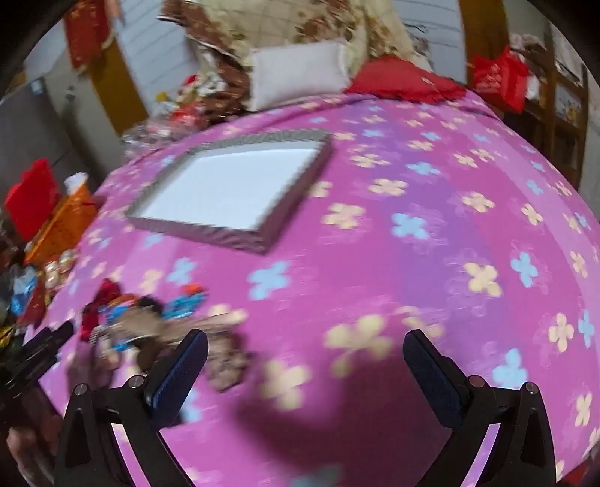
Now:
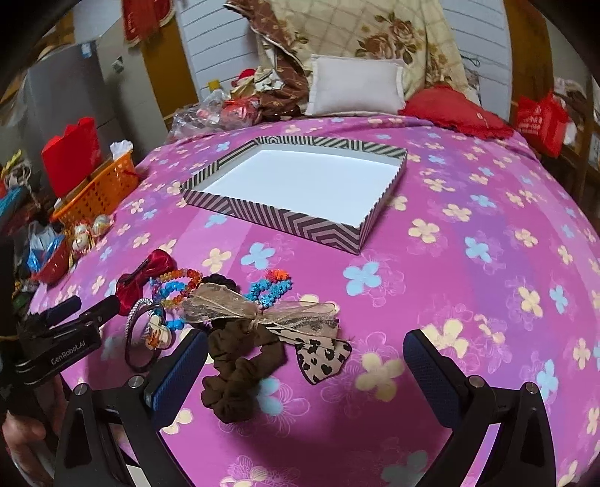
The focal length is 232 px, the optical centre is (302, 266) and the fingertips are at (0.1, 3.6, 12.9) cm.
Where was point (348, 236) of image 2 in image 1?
[250, 239]
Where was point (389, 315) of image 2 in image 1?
[293, 318]
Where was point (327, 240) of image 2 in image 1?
[236, 246]
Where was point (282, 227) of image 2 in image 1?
[202, 239]
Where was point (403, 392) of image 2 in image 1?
[311, 399]
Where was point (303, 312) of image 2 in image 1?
[206, 325]
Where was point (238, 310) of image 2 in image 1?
[154, 329]
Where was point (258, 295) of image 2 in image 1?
[176, 311]
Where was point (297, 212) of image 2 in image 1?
[200, 224]
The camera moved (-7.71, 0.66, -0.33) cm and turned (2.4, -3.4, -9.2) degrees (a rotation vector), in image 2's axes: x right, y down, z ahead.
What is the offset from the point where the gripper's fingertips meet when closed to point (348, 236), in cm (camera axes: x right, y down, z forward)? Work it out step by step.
Match in image 1: (250, 239)
Lens distortion: small
With the camera's turn undone = (250, 239) rotated by (-2.4, 3.4, 9.2) degrees = (269, 242)
Parallax in x = 269 - 348 = -79 px
Pixels from centre = 269 - 302 = -33 px
Depth = (focal length * move right - pixels from centre * move ahead) / parallax = (232 * (-7.71) - (-33) * (-0.33)) / (-79) = (-1788.72 - 10.89) / (-79) = -1799.61 / (-79) = 22.8 cm
Right of the camera = (x - centre x) * depth / focal length = (348 - 302) * 22.8 / 232 = 4.5 cm
Down from the camera = (y - centre y) * depth / focal length = (236 - 266) * 22.8 / 232 = -2.9 cm
Offset = (right, down, depth) - fingertips = (4.5, -2.9, 22.8) - (0.1, 3.6, 12.9) = (4.4, -6.5, 9.9) cm
Is that point where the fingertips would close? no
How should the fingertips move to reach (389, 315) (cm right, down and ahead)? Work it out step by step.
Match in image 1: (293, 318)
Lens distortion: too large to triangulate
Depth: about 18.3 cm
Right of the camera: about 7.4 cm
Down from the camera: about 4.2 cm
Offset = (right, down, depth) - fingertips = (7.4, 4.2, 18.3) - (0.1, 3.6, 12.9) = (7.3, 0.6, 5.4) cm
Is that point where the fingertips would close? no
